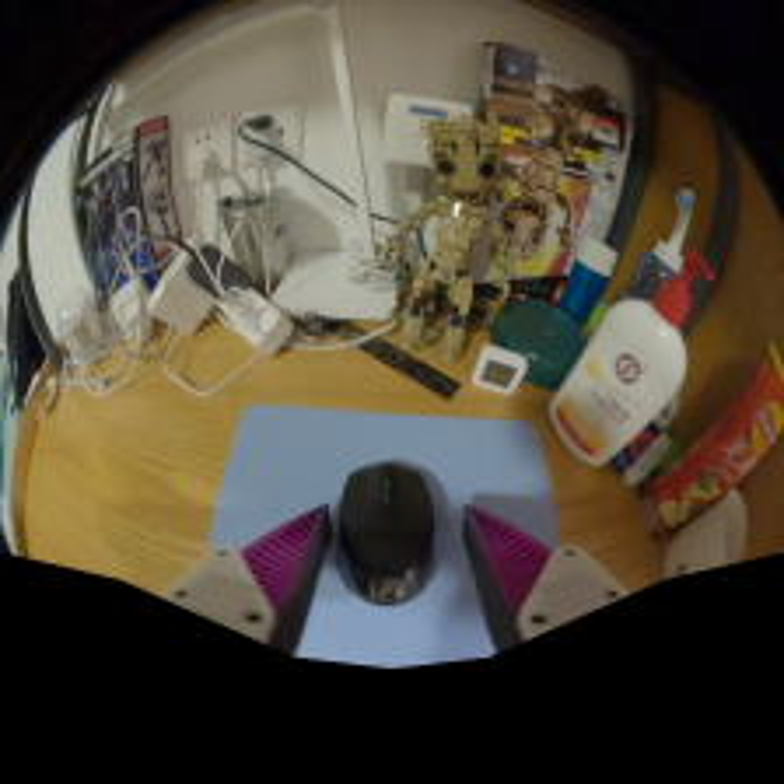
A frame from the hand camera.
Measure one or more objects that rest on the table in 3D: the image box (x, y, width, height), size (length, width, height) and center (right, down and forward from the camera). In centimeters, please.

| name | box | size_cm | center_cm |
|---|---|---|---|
| small white digital thermometer | [472, 343, 56, 53] | [4.6, 1.5, 4.1] | [9.8, -1.8, 26.9] |

